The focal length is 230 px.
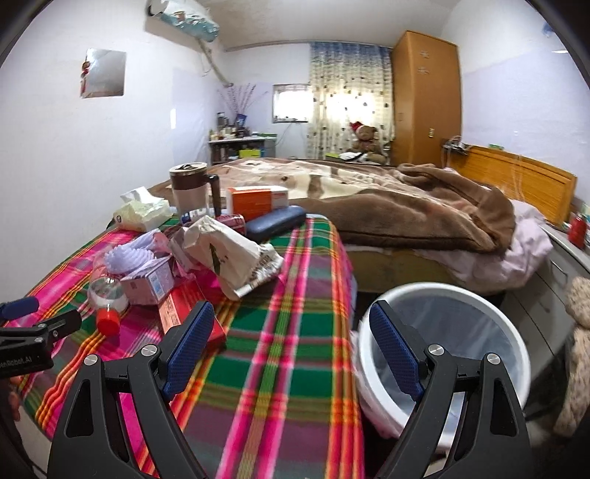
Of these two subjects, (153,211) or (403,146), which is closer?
(153,211)

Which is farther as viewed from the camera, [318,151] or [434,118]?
[318,151]

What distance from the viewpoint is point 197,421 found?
0.129 metres

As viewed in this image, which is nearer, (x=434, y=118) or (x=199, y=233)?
(x=199, y=233)

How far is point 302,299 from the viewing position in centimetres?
27.0

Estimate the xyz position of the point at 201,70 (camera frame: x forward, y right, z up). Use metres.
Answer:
(1.823, -0.972, 1.914)

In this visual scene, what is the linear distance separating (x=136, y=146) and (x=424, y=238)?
189.6 cm

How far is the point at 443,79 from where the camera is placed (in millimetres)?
1300

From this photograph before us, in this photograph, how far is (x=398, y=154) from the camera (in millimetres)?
2115

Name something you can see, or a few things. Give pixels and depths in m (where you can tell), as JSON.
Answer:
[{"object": "dark glasses case", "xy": [275, 223]}, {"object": "white bin", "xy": [450, 346]}, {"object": "orange box", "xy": [256, 201], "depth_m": 0.471}, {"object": "brown blanket", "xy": [406, 206], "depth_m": 0.686}]

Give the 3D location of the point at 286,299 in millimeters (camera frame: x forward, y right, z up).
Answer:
(270, -3, -67)

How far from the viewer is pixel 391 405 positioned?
0.138 meters

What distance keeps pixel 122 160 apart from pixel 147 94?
1.984 ft

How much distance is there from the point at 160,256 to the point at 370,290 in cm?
60.5

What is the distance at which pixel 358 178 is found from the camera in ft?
4.327

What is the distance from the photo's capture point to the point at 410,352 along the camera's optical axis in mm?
69

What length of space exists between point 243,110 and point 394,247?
271.6 cm

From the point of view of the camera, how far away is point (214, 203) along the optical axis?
0.452 metres
